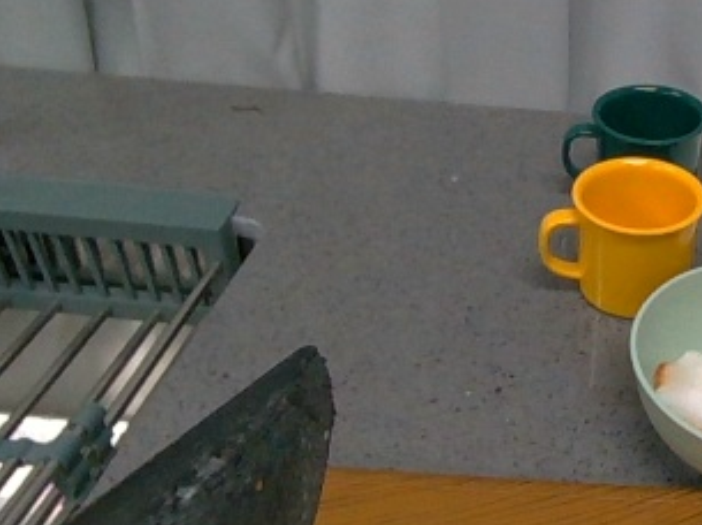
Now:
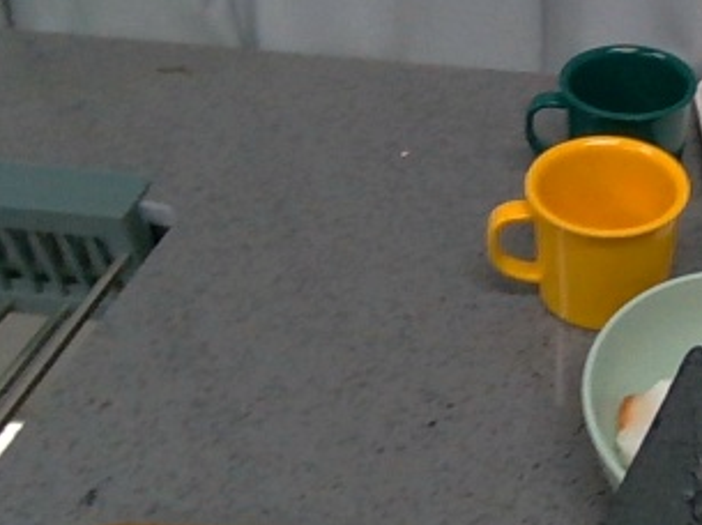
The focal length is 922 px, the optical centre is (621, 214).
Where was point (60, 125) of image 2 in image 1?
[153, 155]
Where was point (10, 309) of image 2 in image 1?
[107, 315]
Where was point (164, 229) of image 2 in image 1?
[252, 240]
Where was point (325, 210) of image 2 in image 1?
[391, 224]
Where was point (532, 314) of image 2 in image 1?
[575, 305]
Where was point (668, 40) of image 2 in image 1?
[680, 82]
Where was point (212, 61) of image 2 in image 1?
[278, 101]
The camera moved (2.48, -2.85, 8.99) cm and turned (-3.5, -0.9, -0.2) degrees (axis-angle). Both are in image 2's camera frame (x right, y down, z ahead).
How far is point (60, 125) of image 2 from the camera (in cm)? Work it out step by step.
Match in image 1: (153, 155)
Lens distortion: small
Without the rotation = (153, 155) rotated by (3.5, 0.9, 0.2) degrees = (169, 97)
Parallax in x = 169 − 60 = 109 px
Pixels from centre = 169 − 621 = -452 px
Depth = (focal length × move right − pixels from centre × move ahead) / parallax = (922 × 2.48 − (-452) × 8.99) / 109 = (2286.56 − (-4063.48)) / 109 = 6350.04 / 109 = 58.3 cm
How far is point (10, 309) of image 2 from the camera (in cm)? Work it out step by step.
Match in image 1: (107, 315)
Lens distortion: too large to triangulate
Depth ≈ 52.2 cm
